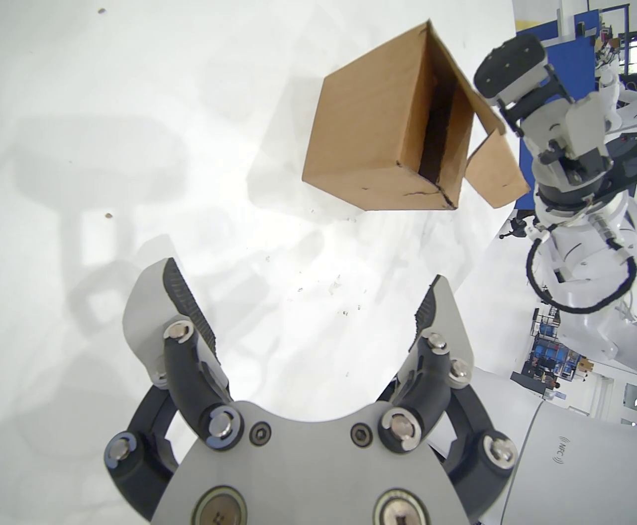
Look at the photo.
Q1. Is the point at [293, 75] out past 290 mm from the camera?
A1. nope

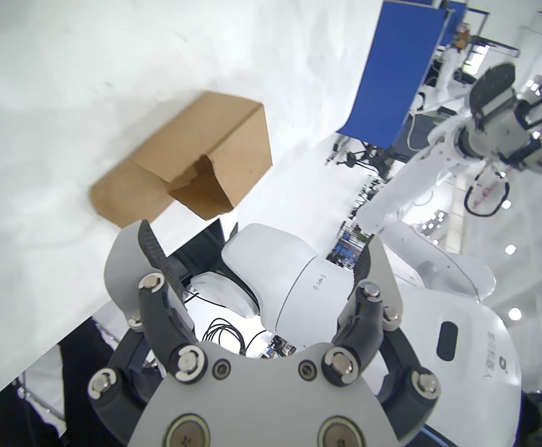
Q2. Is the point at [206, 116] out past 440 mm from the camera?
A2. nope

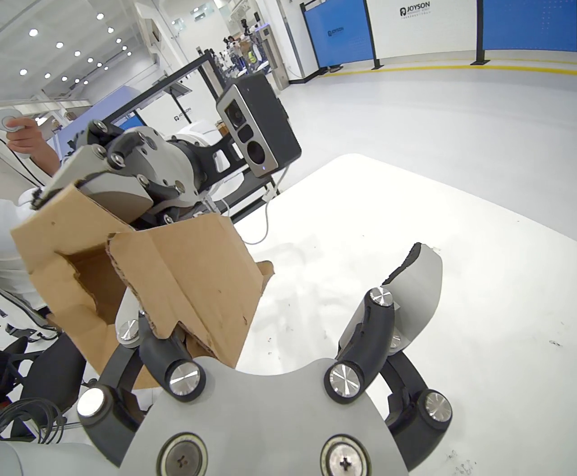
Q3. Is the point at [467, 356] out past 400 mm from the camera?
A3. nope

